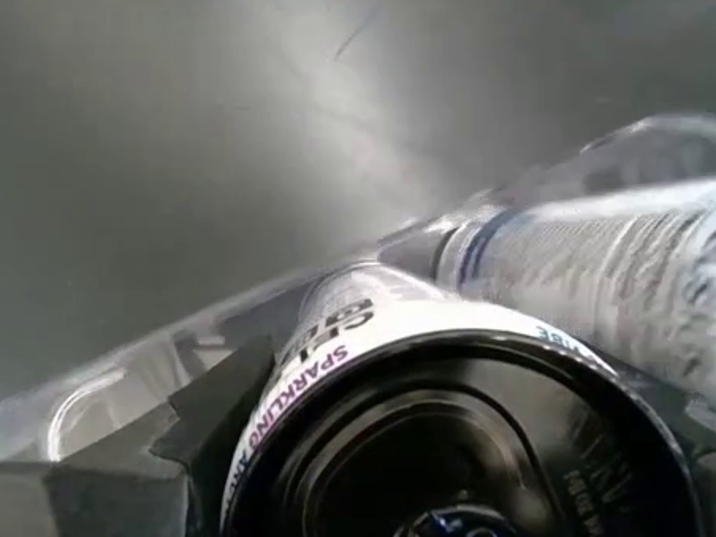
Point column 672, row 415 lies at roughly 7.0 cm from the camera.
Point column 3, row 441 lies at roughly 20.8 cm from the camera.
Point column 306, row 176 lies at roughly 21.6 cm from the camera.
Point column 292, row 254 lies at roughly 21.6 cm from the camera.
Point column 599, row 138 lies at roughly 22.7 cm from the camera.
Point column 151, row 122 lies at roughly 21.0 cm from the camera.
